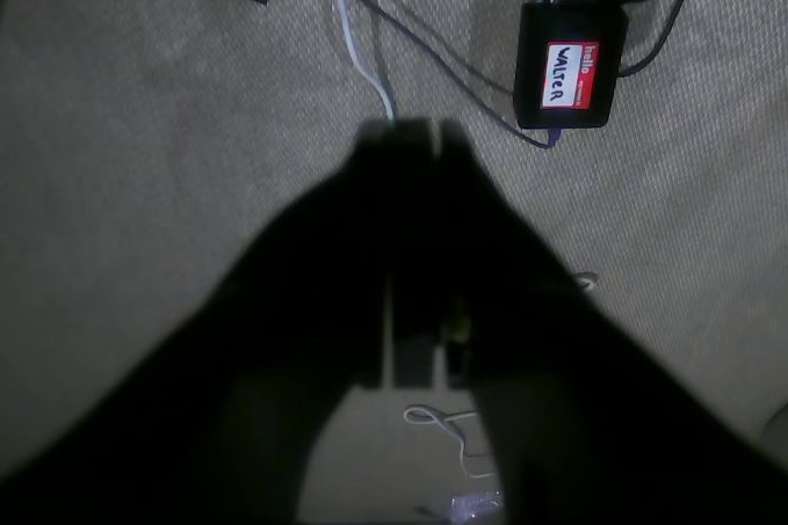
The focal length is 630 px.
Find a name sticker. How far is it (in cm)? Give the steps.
Position in the image: (570, 73)
Opposite edges: (566, 109), (573, 41)
Apparent size = sqrt((573 - 566)**2 + (109 - 41)**2) = 68 px
Physical size ~ 6.7 cm
Distance from the camera = focal length * physical size / apparent size = 630 * 6.7 / 68 = 62.1 cm
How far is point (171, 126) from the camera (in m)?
0.739
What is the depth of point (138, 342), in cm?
98.1
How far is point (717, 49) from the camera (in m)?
0.716
